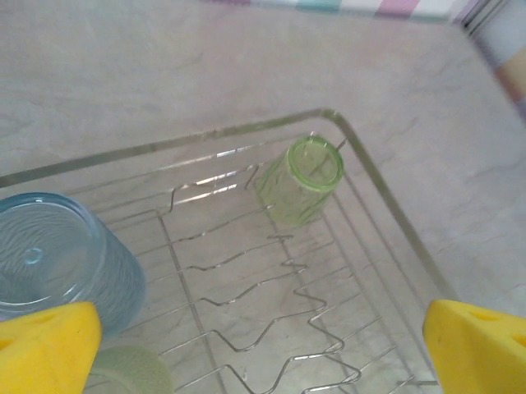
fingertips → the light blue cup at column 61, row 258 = 116 millimeters.
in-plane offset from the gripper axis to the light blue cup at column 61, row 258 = 97 millimeters to the left / 22 millimeters down.
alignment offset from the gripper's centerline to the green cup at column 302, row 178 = 39 millimeters to the right / 38 millimeters down.
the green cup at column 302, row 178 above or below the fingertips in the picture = Above.
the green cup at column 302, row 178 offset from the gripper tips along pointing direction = 198 millimeters.
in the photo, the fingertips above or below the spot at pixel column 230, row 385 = Above.
